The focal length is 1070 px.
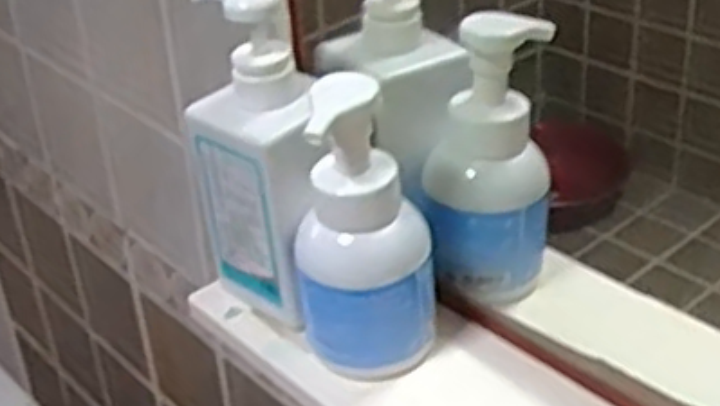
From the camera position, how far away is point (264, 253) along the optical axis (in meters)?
0.61

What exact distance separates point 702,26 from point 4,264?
76.75 inches

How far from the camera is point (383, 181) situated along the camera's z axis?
0.55 meters

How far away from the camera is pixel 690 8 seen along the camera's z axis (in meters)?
2.73

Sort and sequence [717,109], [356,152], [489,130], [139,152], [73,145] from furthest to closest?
1. [717,109]
2. [73,145]
3. [139,152]
4. [489,130]
5. [356,152]

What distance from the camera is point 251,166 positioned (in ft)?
1.90

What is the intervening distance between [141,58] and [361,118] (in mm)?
455

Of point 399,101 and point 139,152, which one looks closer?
point 399,101

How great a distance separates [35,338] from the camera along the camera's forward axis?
57.15 inches

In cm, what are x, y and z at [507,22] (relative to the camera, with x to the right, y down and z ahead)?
(8.1, -9.9, 58.4)

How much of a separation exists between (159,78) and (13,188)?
0.42 m

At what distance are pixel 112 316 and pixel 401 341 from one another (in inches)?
28.85

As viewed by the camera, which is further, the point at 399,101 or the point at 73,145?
the point at 73,145

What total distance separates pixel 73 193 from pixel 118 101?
23.8 cm

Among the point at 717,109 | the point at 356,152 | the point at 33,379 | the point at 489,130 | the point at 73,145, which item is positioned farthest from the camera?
the point at 717,109

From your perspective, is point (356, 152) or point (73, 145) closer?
point (356, 152)

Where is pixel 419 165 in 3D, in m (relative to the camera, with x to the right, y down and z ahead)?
(0.035, -0.022, 0.624)

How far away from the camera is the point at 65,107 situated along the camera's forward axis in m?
1.10

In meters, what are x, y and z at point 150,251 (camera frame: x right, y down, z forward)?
(-0.203, 0.047, 1.033)

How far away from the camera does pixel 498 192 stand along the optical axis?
0.60 m

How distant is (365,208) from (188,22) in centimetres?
32.8

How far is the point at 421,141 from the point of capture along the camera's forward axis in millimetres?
622

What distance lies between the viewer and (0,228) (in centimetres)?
139.8
